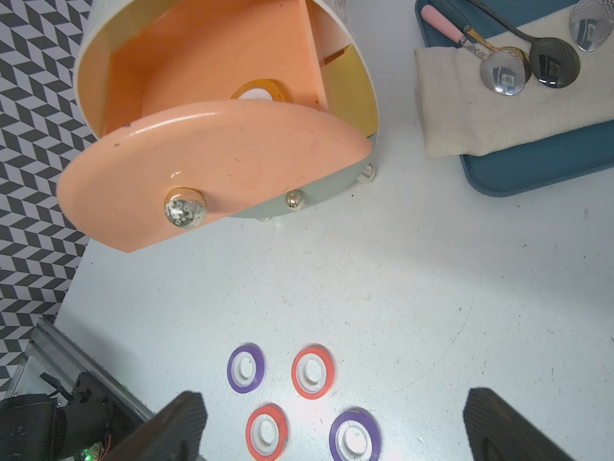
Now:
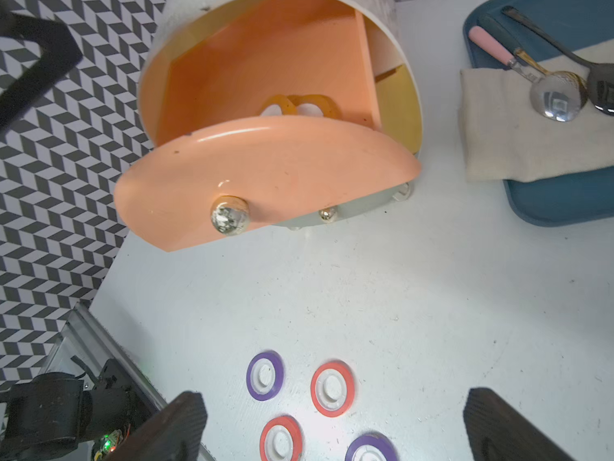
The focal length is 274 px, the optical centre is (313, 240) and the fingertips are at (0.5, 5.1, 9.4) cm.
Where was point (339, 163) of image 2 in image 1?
[289, 147]
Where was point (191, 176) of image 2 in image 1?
[137, 170]
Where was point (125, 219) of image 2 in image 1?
[75, 222]
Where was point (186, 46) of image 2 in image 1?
[126, 34]
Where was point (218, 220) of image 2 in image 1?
[172, 214]
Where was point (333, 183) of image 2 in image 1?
[287, 167]
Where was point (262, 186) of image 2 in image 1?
[214, 176]
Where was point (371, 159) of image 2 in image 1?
[319, 140]
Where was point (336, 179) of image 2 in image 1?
[289, 164]
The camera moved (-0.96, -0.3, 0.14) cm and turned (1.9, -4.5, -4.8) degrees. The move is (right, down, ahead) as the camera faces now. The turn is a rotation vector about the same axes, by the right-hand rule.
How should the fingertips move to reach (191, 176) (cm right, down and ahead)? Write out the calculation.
Match in image 1: (137, 170)
Lens distortion: small, but non-square pixels can throw off triangulation
Depth: about 14.0 cm
Right of the camera: about -6.3 cm
Down from the camera: about -3.1 cm
Offset = (right, down, depth) - fingertips = (-6.3, -3.1, 14.0) - (0.5, 5.1, 9.4) = (-6.8, -8.2, 4.6) cm
Between the fingers? no
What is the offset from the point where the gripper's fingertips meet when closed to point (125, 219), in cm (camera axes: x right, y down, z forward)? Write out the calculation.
Match in image 1: (75, 222)
Lens distortion: small, but non-square pixels can throw off triangulation
Depth: about 17.8 cm
Right of the camera = (x - centre x) * depth / focal length = (125 - 313) * 17.8 / 274 = -12.2 cm
Down from the camera = (y - centre y) * depth / focal length = (219 - 240) * 17.8 / 274 = -1.4 cm
Offset = (right, down, depth) - fingertips = (-12.2, -1.4, 17.8) - (0.5, 5.1, 9.4) = (-12.7, -6.5, 8.4) cm
Between the fingers? no
